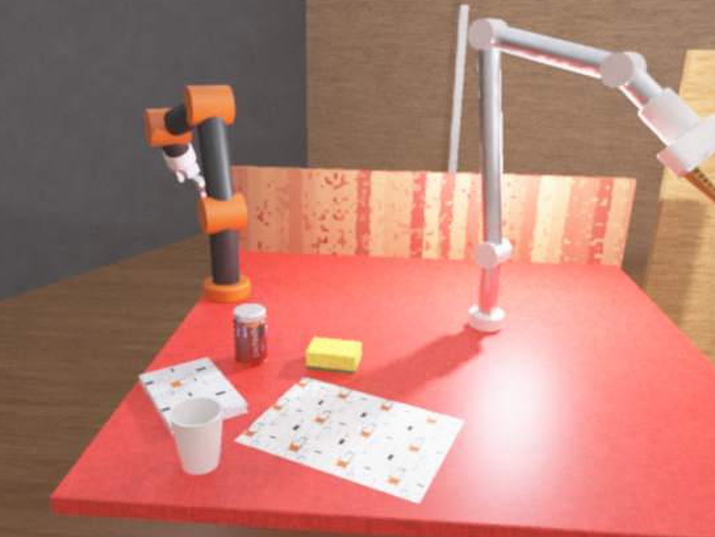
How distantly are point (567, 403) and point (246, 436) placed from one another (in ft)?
1.769

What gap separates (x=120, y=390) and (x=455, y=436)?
173.4 centimetres

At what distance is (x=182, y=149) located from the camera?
4.901 feet

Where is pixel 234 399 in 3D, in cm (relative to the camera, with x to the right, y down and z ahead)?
(-20.4, 21.6, 101.8)

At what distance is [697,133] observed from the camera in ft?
3.154

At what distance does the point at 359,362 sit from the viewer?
117.3 cm

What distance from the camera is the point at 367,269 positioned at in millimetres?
1647

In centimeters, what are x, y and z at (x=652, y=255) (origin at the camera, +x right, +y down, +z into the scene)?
(95.2, -4.0, 200.4)

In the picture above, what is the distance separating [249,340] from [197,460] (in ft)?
0.987

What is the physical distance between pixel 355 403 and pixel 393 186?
78.2 cm

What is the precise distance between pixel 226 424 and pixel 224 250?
515mm

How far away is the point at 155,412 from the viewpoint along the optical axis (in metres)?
1.005

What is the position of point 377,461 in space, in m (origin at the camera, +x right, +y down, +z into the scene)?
(0.029, 0.280, 0.901)

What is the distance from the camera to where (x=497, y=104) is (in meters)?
1.181

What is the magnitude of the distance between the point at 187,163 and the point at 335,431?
85.2cm

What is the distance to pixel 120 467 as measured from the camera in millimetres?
875

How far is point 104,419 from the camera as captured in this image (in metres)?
2.152

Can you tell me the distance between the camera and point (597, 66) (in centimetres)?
101.8
